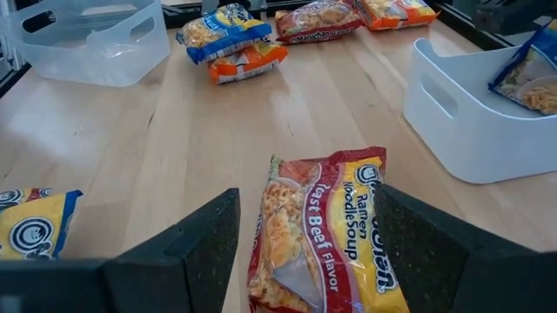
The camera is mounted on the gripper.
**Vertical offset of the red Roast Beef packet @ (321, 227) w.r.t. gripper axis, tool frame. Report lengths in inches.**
down: 2.3 inches

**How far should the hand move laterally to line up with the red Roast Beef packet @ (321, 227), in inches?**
right: 0.7 inches

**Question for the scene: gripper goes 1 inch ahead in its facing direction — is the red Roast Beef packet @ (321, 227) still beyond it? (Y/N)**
Y

